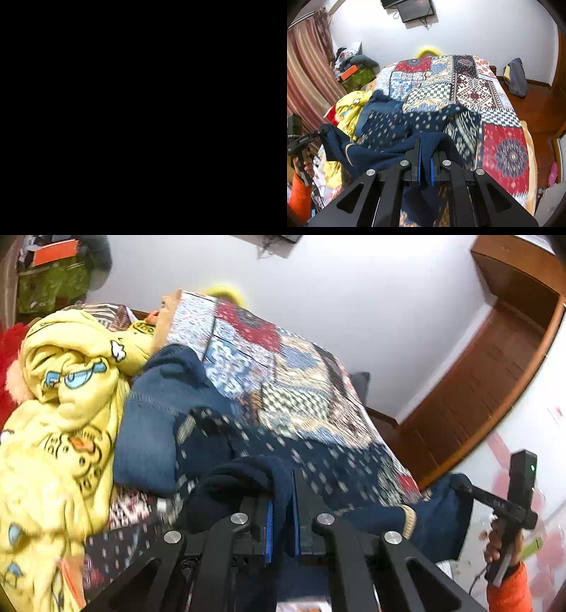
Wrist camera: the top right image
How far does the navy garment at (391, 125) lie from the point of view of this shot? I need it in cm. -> 31.0 cm from the camera.
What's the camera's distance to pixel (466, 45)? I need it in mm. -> Approximately 1016 mm.
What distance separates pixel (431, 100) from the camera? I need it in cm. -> About 40.0 cm.
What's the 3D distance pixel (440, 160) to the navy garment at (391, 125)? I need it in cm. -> approx 25.2 cm
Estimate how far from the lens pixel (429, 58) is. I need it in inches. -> It's about 26.8 in away.
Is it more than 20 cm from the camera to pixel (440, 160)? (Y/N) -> N.
